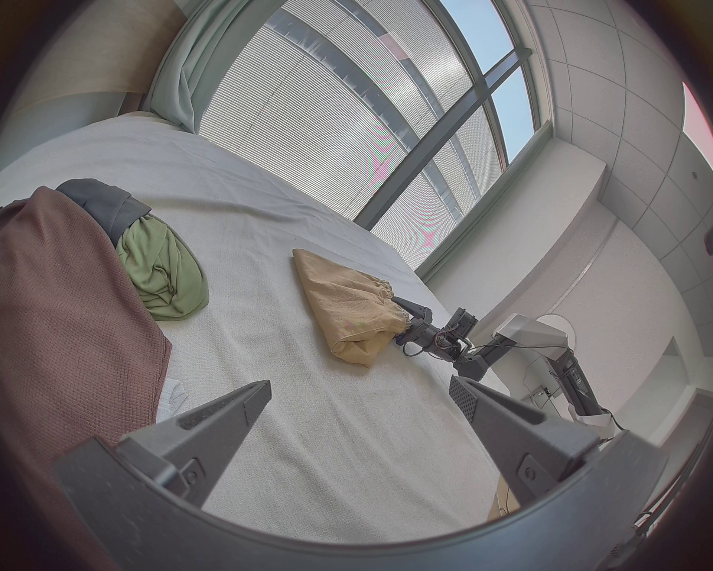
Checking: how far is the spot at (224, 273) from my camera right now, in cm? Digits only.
24.9

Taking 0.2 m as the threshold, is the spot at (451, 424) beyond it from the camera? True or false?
true

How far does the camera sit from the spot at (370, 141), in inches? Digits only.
43.2

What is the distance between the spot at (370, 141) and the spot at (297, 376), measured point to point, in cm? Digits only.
139.9

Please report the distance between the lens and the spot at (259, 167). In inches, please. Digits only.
32.6

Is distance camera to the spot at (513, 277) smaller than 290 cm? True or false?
true

